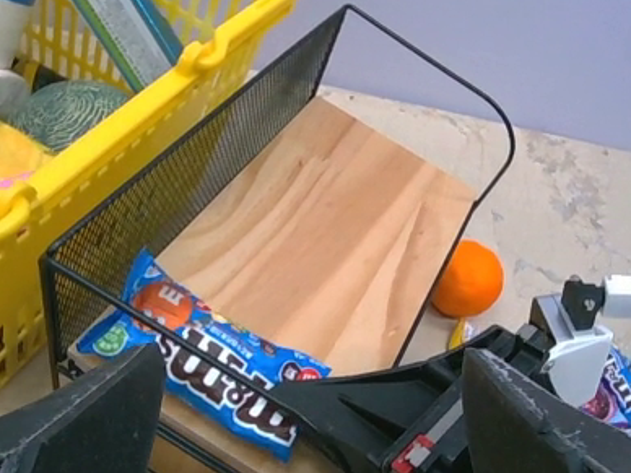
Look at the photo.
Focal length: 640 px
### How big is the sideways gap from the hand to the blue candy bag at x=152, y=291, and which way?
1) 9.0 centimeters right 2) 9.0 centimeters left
2

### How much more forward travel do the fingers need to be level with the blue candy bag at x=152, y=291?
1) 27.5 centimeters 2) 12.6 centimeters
2

